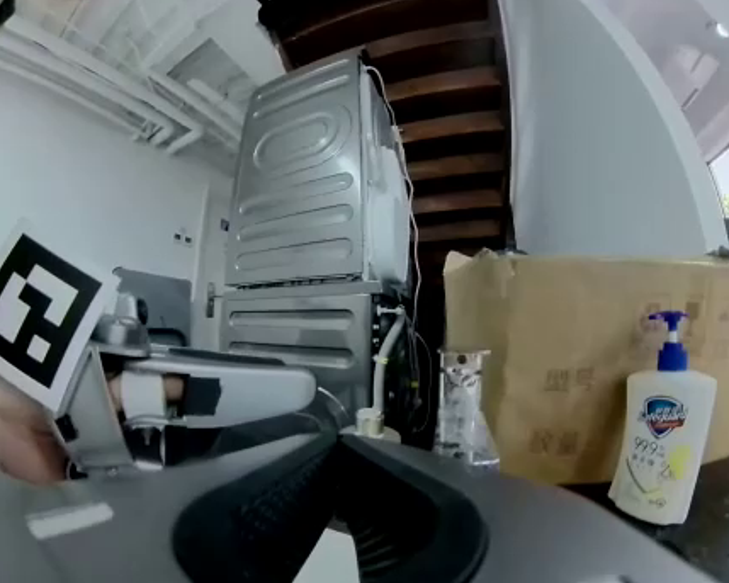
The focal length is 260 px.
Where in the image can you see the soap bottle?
(665,435)

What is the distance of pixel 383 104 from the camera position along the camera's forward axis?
33.85 inches

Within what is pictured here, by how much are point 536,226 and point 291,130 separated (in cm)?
154.2

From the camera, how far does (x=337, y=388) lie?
58.1 cm

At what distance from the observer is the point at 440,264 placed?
2263mm

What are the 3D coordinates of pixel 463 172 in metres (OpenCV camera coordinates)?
(0.664, -0.798, 1.624)

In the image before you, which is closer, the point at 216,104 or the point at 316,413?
the point at 316,413

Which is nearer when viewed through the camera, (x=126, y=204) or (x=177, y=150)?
(x=126, y=204)

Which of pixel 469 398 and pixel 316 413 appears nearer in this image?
pixel 469 398

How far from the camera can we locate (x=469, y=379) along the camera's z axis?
0.728 feet

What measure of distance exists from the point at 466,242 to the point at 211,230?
2362mm

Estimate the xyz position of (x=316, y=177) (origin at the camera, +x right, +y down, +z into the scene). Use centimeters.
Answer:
(-12.7, -31.7, 67.9)

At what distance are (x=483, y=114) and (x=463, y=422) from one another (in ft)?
5.958

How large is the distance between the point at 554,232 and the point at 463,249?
947 millimetres

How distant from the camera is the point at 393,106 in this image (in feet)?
4.691

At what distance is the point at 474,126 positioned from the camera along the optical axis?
4.600 feet

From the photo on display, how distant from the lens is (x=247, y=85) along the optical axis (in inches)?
63.10

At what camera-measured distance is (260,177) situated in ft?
2.447
